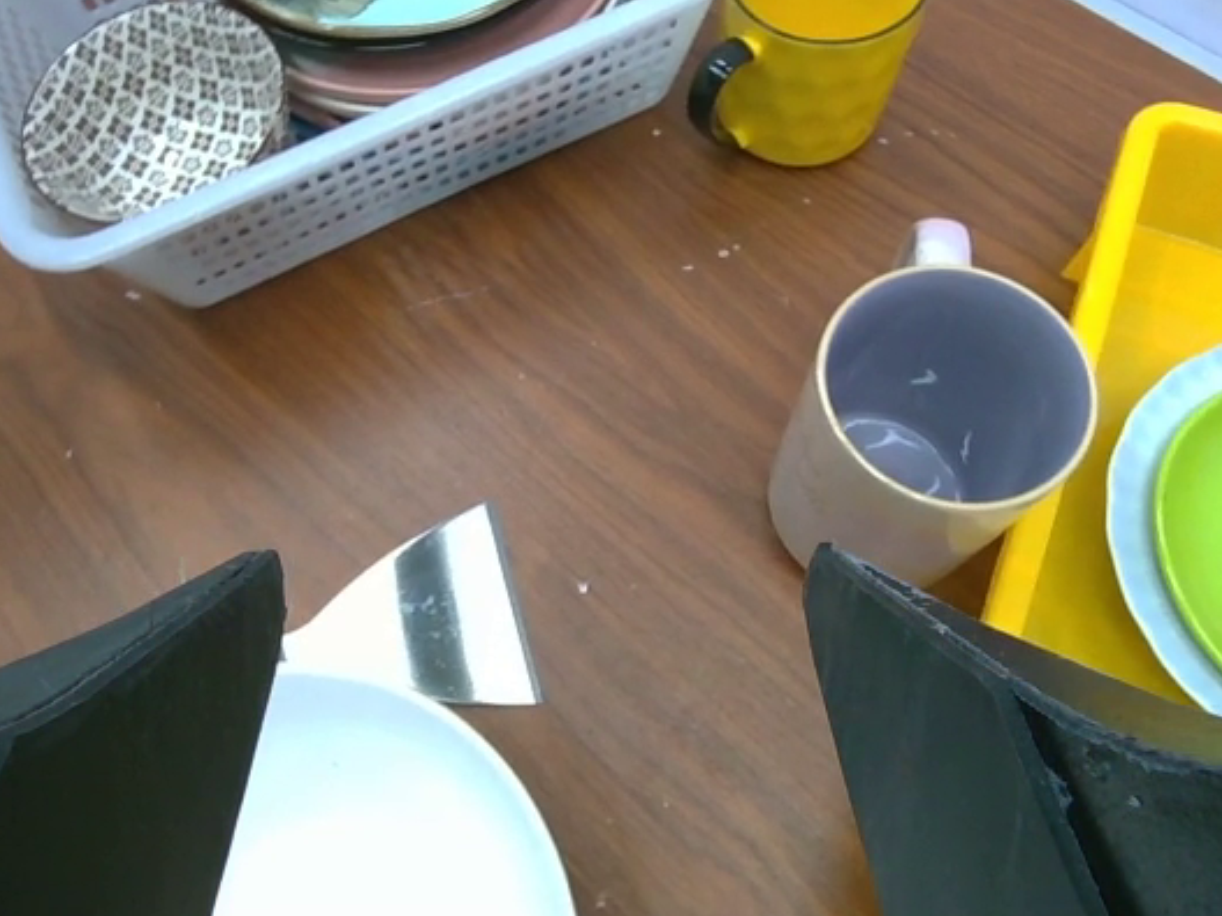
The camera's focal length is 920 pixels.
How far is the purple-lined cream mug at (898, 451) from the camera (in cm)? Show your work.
Real size ≈ 13.0 cm
Edges: (799, 560), (1040, 297)
Apparent size = √((1040 − 799)² + (560 − 297)²) = 357 px
Distance = focal length × real size / apparent size = 920 × 13.0 / 357 = 33.5 cm
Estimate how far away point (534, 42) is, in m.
0.395
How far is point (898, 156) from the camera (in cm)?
45.9
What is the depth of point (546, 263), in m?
0.451
